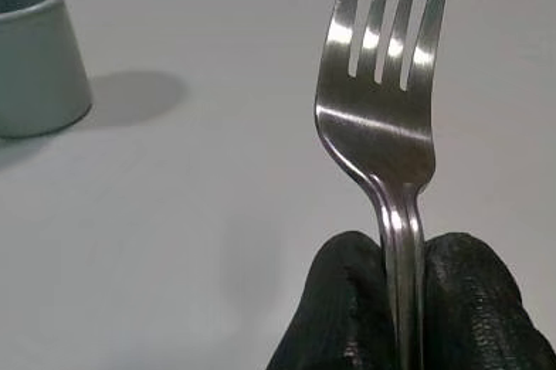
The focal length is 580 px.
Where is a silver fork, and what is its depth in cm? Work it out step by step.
Pixel: (375, 131)
Edges: (322, 142), (432, 150)
Apparent size = sqrt((432 - 322)^2 + (150 - 142)^2) = 110 px
Real size ≈ 2.2 cm
Distance = focal length * real size / apparent size = 580 * 2.2 / 110 = 11.6 cm
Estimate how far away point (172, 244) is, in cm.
27.0
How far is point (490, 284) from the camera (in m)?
0.076
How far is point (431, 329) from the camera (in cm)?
7.6
